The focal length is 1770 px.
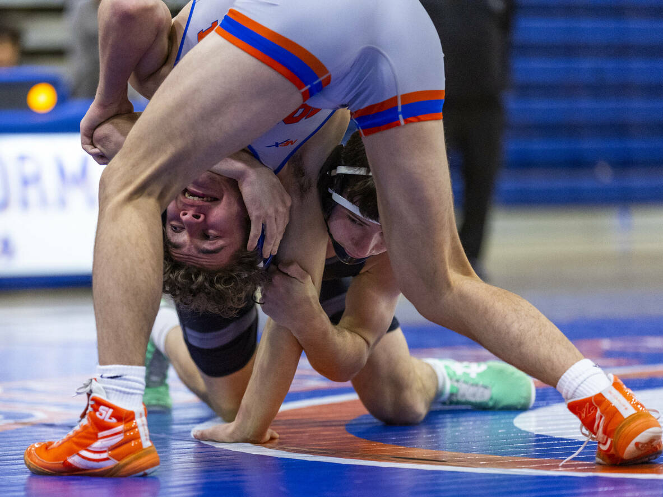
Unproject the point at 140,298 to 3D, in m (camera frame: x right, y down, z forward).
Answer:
(-0.33, 0.09, 3.09)

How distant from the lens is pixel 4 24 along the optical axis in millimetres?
15352

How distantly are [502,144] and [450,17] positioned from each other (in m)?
1.35

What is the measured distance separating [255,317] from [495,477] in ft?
7.41

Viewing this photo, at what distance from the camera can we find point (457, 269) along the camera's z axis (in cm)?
393

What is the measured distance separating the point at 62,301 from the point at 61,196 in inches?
28.2

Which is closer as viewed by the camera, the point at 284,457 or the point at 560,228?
the point at 284,457

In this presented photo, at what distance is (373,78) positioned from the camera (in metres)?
3.51

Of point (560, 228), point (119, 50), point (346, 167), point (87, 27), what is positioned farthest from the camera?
point (560, 228)

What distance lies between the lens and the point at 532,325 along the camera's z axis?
3.55 m

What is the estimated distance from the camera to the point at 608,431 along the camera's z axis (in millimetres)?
3287

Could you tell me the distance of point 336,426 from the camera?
4.70m

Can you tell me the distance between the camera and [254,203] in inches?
150

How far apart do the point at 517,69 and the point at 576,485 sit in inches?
649

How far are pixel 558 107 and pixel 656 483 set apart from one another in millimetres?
16584

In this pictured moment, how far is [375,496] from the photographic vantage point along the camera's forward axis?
2959mm

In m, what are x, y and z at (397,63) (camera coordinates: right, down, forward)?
(0.13, -0.36, 3.47)

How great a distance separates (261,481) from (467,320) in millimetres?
678

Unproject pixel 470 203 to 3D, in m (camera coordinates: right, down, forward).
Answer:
(0.89, -0.29, 11.34)

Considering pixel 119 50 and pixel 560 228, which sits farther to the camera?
pixel 560 228

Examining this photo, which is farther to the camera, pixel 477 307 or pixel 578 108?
pixel 578 108

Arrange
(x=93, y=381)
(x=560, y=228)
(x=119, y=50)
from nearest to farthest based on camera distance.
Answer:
(x=93, y=381), (x=119, y=50), (x=560, y=228)

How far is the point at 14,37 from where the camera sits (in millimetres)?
14602
